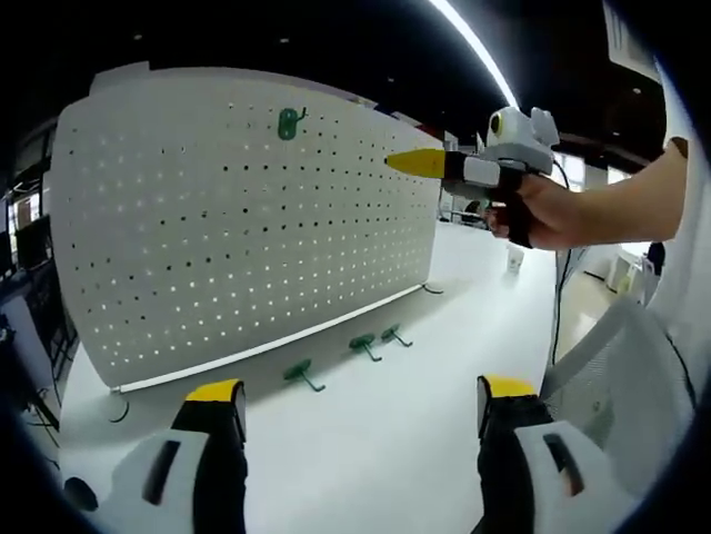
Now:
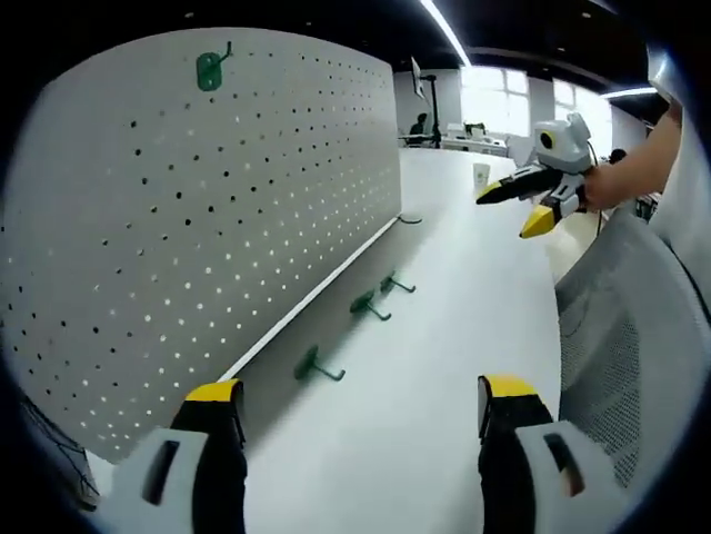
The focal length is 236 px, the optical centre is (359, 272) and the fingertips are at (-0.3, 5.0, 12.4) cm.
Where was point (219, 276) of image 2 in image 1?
[253, 280]
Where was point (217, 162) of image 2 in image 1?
[278, 197]
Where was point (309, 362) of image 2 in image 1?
[298, 370]
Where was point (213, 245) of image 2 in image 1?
[257, 256]
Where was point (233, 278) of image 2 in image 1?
[265, 286]
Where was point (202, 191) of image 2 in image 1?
[262, 214]
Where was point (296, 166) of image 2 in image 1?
[338, 217]
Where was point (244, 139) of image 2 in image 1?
[304, 185]
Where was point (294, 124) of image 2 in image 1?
[345, 182]
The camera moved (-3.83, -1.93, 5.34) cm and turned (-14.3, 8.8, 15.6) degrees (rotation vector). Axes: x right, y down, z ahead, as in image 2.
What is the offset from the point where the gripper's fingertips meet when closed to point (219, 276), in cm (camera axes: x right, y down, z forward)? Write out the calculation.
Same point in image 1: (253, 280)
Lens distortion: too large to triangulate
Depth by eye ≈ 20.5 cm
Right of the camera ≈ -13.9 cm
Down from the camera ≈ 0.4 cm
From the fingertips = (right, down, depth) - fingertips = (-13.9, 0.4, 20.5) - (-0.3, 5.0, 12.4) = (-13.6, -4.6, 8.1) cm
Is that point where the fingertips would close? no
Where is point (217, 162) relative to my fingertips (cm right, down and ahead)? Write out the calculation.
Same point in image 1: (278, 197)
Lens distortion: too large to triangulate
Depth by eye ≈ 17.0 cm
Right of the camera ≈ -13.0 cm
Down from the camera ≈ -10.0 cm
From the fingertips = (right, down, depth) - fingertips = (-13.0, -10.0, 17.0) - (-0.3, 5.0, 12.4) = (-12.7, -15.0, 4.6) cm
Is that point where the fingertips would close? no
